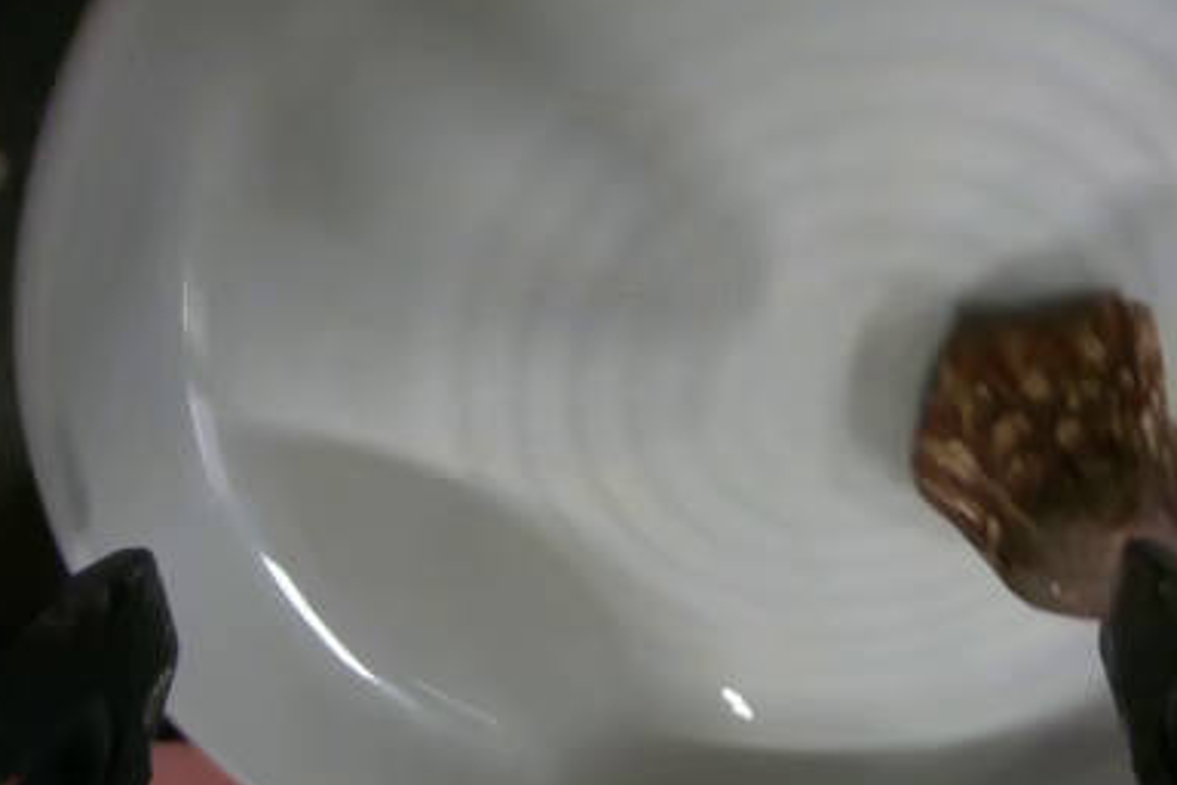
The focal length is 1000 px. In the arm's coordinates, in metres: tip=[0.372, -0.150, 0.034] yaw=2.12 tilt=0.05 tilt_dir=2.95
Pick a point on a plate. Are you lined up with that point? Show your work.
Plate: pixel (586, 246)
Where the gripper would land: (630, 404)
Gap right in the picture: about -0.005 m
Gap up in the picture: about 0.023 m
Picture right, in the arm's axes = (cos(yaw), sin(yaw)) = (cos(2.12), sin(2.12)) = (-0.522, 0.853)
Picture up, in the arm's axes = (-sin(yaw), cos(yaw)) = (-0.853, -0.522)
Move = gap right * picture right + gap up * picture up = -0.005 * (-0.522, 0.853) + 0.023 * (-0.853, -0.522) = (-0.017, -0.016) m
New position = tip + move = (0.372, -0.150) + (-0.017, -0.016) = (0.355, -0.166) m
Length of the move = sqrt((-0.017)^2 + (-0.016)^2) = 0.023 m
Lined up (within 0.02 m)? 0.023 >= 0.02, so no
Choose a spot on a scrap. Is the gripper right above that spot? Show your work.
Scrap: pixel (1058, 446)
Where the gripper would land: (630, 404)
Gap right in the picture: about 0.048 m
Gap up in the picture: about 0.005 m, after correcting for the viewing angle (in raw pixels, the point is below the landing spot)
Picture right, in the arm's axes = (cos(yaw), sin(yaw)) = (cos(2.12), sin(2.12)) = (-0.522, 0.853)
Picture up, in the arm's axes = (-sin(yaw), cos(yaw)) = (-0.853, -0.522)
Move = gap right * picture right + gap up * picture up = 0.048 * (-0.522, 0.853) + 0.005 * (-0.853, -0.522) = (-0.029, 0.038) m
New position = tip + move = (0.372, -0.150) + (-0.029, 0.038) = (0.343, -0.112) m
Length of the move = sqrt((-0.029)^2 + 0.038^2) = 0.048 m
Lined up (within 0.02 m)? 0.048 >= 0.02, so no
